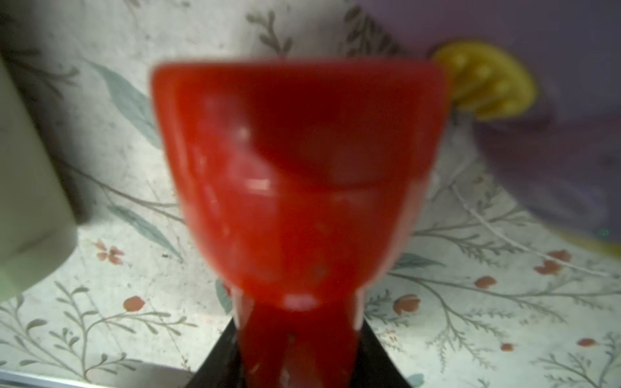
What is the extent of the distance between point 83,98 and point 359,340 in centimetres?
10.9

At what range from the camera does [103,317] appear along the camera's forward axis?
0.098 m

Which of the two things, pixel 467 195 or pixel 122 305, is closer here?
pixel 467 195

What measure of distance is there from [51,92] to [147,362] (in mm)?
119

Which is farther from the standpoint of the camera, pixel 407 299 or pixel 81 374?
pixel 81 374

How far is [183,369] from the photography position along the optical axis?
114 mm

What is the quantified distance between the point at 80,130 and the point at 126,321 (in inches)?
3.18

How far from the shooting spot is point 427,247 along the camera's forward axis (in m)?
0.082

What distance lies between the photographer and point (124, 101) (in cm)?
6.2

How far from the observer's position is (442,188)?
73 millimetres

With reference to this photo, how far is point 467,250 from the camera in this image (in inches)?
3.26

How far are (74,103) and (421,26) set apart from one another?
0.314 ft

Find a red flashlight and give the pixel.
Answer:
(299, 188)

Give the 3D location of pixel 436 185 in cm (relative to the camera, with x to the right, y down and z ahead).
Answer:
(4.5, -0.2, 7.2)

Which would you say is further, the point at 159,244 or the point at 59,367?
the point at 59,367

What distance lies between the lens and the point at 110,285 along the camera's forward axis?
90 mm

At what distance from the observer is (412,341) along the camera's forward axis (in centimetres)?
10.4

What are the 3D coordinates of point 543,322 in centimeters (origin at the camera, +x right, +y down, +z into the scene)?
(11.1, 5.6, 9.9)
